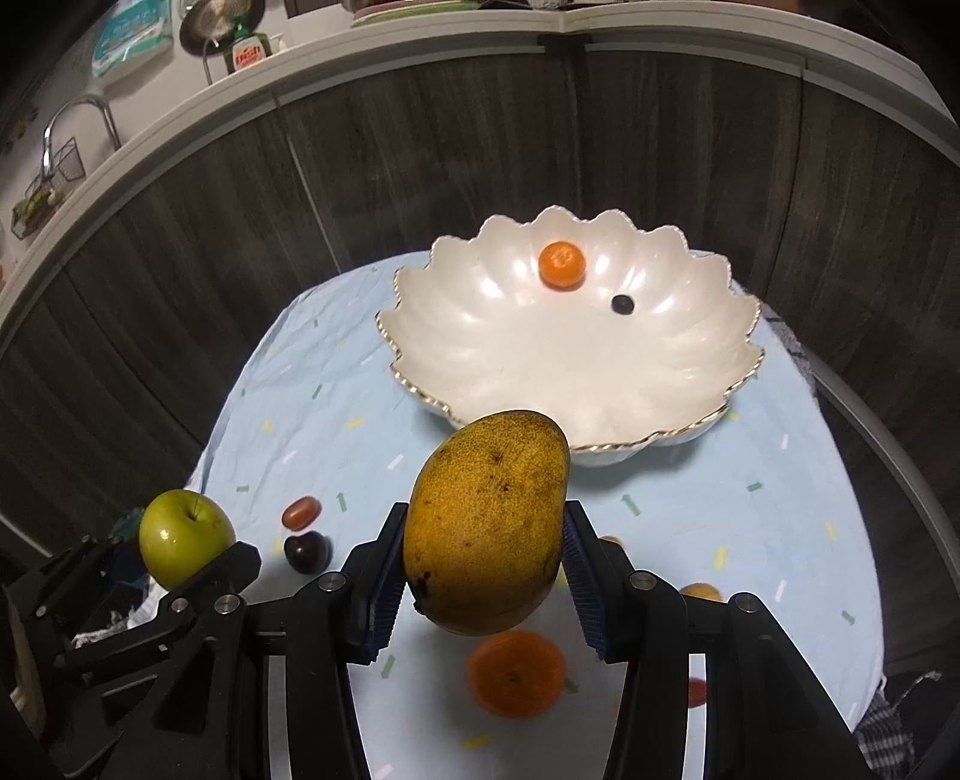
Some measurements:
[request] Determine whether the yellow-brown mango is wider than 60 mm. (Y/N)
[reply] N.
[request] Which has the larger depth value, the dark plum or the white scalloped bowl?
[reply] The white scalloped bowl.
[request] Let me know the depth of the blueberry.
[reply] 306 mm.
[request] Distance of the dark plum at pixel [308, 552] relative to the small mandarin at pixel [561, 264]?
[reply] 314 mm.
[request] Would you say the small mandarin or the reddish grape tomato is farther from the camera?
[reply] The small mandarin.
